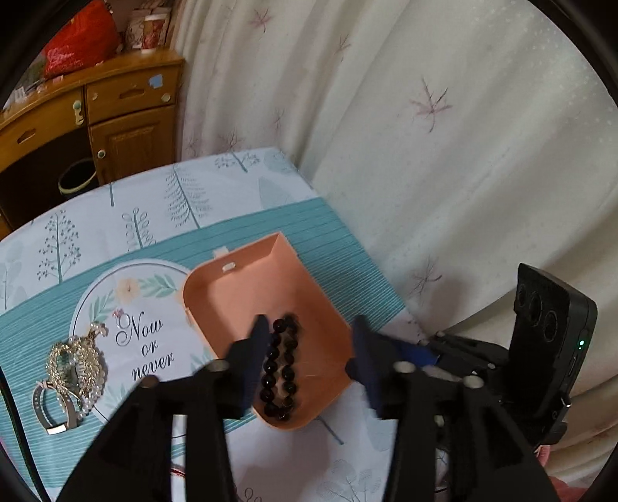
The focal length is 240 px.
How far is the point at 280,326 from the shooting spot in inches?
9.79

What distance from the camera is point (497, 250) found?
22.0 centimetres

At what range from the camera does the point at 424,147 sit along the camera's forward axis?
0.23 metres

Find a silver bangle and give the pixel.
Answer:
[54, 409]

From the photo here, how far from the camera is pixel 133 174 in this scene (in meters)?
0.71

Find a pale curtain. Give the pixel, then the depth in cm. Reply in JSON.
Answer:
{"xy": [425, 116], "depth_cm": 21.2}

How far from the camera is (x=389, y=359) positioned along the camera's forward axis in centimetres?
8.3

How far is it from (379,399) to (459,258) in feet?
0.90

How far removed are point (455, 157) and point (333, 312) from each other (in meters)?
0.23

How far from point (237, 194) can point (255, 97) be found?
0.984 ft

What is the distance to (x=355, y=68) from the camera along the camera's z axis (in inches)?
11.33

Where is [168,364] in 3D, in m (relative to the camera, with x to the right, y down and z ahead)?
(-0.139, 0.103, 0.192)

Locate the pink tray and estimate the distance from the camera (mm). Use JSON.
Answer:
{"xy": [239, 285], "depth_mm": 264}

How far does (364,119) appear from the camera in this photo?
0.899ft

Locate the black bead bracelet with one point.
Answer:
(280,368)

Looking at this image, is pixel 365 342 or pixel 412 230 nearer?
pixel 365 342

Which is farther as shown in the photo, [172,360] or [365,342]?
[172,360]

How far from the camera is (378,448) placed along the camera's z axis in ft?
0.70

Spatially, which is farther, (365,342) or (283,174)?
(283,174)

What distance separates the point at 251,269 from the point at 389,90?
0.928 ft

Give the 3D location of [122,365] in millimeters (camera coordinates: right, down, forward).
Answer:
(-187, 105, 168)
